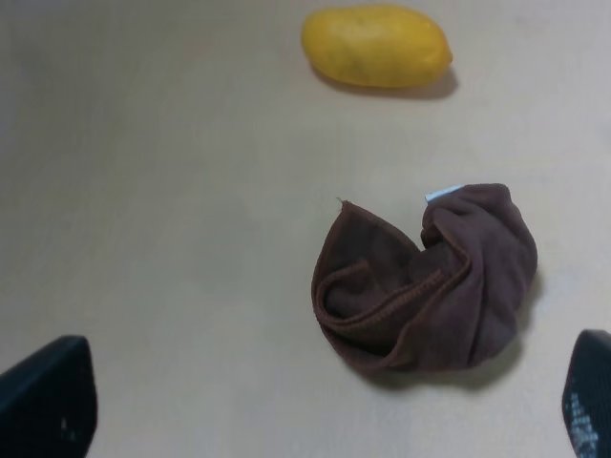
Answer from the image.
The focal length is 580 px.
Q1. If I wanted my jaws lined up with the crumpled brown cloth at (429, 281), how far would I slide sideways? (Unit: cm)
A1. 6.4 cm to the right.

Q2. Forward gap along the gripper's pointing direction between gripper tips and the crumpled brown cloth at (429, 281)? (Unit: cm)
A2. 18.6 cm.

